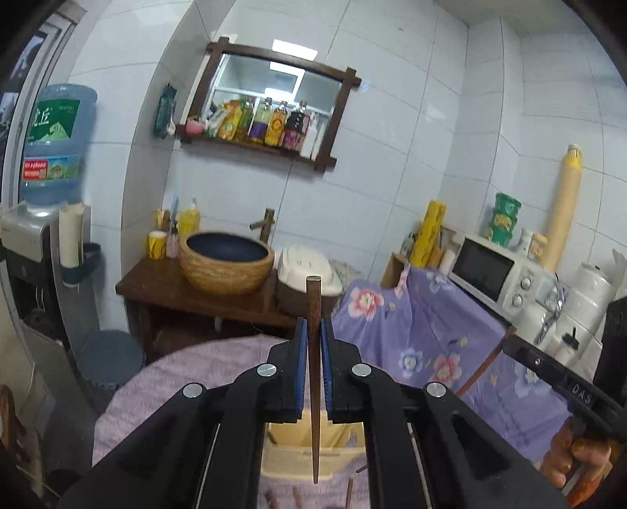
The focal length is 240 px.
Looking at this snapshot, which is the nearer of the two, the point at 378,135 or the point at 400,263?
the point at 378,135

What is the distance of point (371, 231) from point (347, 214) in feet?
0.58

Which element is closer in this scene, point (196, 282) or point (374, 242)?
point (196, 282)

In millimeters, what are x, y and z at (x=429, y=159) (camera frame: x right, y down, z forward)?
(674, -603, 1200)

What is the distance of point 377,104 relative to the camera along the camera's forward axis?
102.7 centimetres

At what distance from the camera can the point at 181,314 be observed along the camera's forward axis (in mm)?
997

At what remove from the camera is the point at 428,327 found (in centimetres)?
96.1

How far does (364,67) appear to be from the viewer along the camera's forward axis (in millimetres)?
929

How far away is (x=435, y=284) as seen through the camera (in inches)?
39.36

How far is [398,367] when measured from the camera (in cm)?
93.5

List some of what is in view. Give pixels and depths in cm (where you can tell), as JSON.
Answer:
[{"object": "water dispenser", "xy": [28, 243]}, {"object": "wood-framed mirror", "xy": [274, 90]}, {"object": "dark wooden counter", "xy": [165, 286], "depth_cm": 74.7}, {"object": "microwave", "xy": [494, 274], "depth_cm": 78.4}, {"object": "woven basin", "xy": [227, 262]}]

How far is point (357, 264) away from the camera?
1351 mm

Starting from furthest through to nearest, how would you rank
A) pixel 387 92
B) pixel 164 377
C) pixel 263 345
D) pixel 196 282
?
pixel 387 92, pixel 196 282, pixel 263 345, pixel 164 377

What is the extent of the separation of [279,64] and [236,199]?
71.5cm

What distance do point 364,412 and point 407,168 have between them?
1.36 metres

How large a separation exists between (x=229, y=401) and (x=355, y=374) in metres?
0.04

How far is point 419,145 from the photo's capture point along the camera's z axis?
1156 millimetres

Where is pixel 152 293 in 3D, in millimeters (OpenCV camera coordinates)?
(-553, 104, 684)
